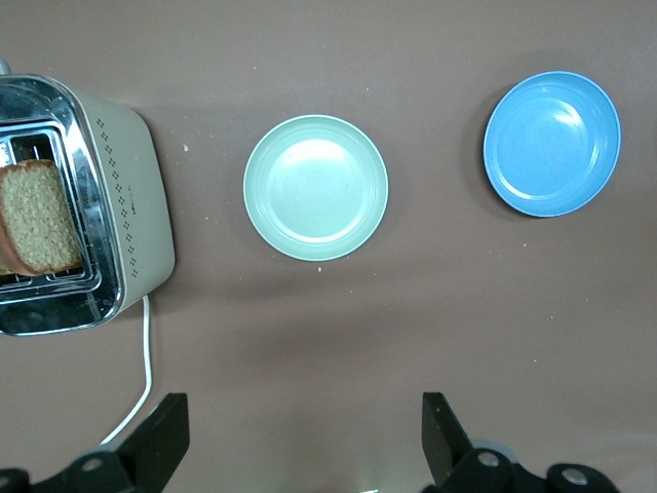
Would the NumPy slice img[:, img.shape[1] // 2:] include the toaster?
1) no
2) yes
1
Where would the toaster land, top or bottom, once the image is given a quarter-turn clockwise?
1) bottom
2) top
2
